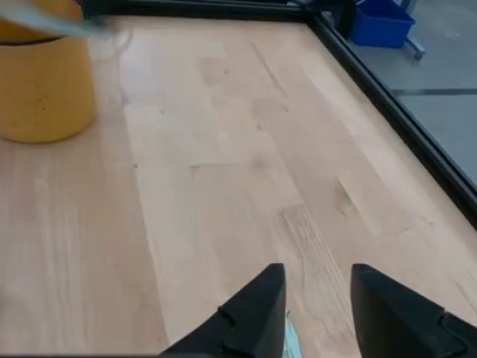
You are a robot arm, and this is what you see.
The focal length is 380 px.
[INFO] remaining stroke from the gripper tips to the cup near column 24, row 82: 8.1 inches.
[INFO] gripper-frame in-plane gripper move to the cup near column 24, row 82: Left by 8.0 inches and up by 1.9 inches.
